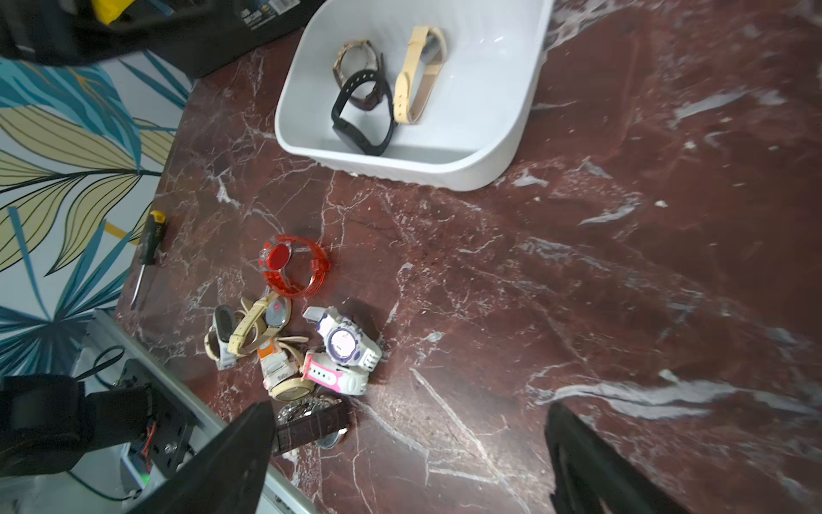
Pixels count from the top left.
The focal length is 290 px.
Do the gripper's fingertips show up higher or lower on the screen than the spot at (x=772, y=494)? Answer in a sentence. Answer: The gripper's fingertips are higher in the picture.
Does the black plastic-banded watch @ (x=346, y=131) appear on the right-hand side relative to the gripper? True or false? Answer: false
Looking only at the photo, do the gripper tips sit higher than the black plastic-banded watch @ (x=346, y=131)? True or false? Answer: False.
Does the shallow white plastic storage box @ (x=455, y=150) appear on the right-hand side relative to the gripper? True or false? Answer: true
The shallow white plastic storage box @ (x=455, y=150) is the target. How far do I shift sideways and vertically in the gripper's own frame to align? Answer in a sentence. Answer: Aligning the claw with the shallow white plastic storage box @ (x=455, y=150) in the end effector's frame takes 4.5 centimeters to the right and 4.7 centimeters up.
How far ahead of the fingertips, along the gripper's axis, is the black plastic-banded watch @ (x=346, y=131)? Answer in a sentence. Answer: Along where the gripper points, the separation between its tips and the black plastic-banded watch @ (x=346, y=131) is 23.1 centimeters.
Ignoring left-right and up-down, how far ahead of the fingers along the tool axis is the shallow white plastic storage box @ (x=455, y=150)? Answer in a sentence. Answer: Moving straight along its axis, the tool tip reaches the level of the shallow white plastic storage box @ (x=455, y=150) after 21.4 centimeters.
